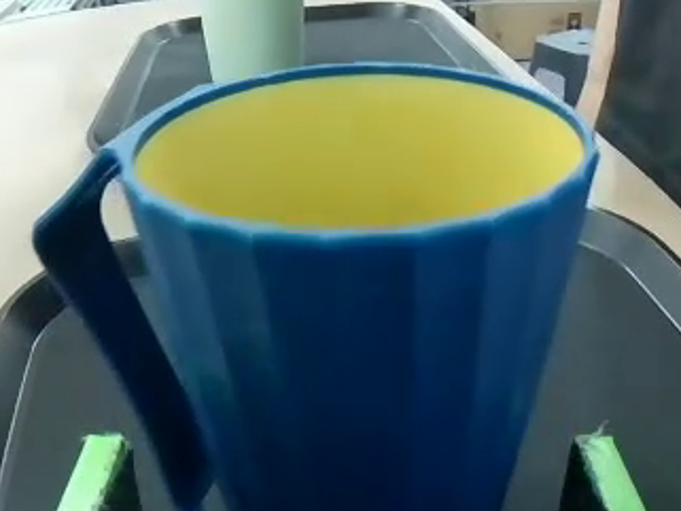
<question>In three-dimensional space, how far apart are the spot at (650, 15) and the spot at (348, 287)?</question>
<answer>About 0.382 m.</answer>
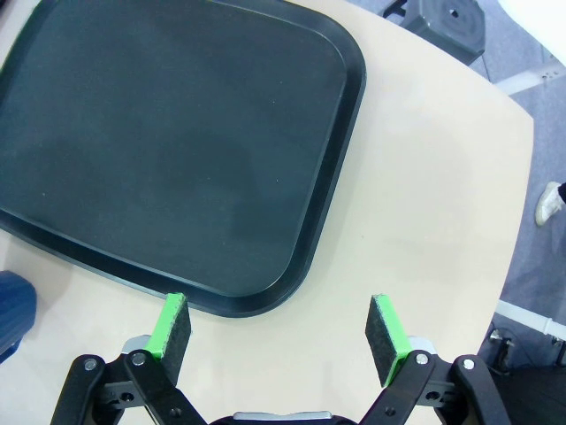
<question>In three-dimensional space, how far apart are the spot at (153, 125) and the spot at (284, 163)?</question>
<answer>About 0.112 m.</answer>
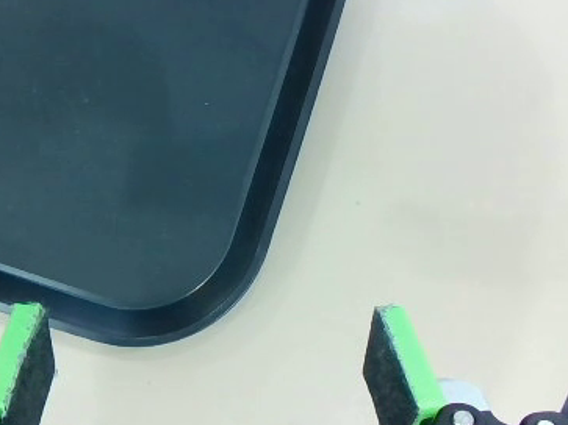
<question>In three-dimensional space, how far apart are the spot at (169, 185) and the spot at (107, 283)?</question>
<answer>About 0.053 m.</answer>
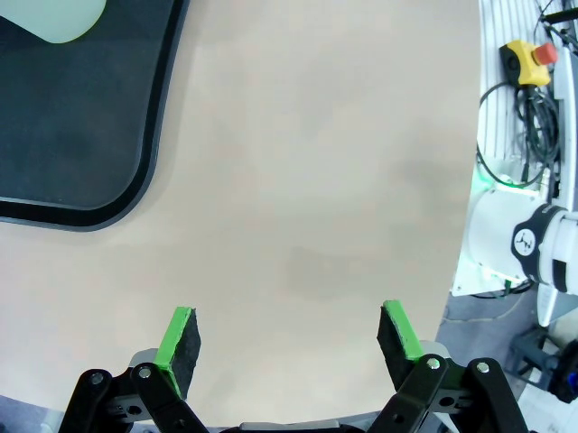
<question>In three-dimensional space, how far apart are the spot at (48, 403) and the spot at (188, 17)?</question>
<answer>About 0.383 m.</answer>
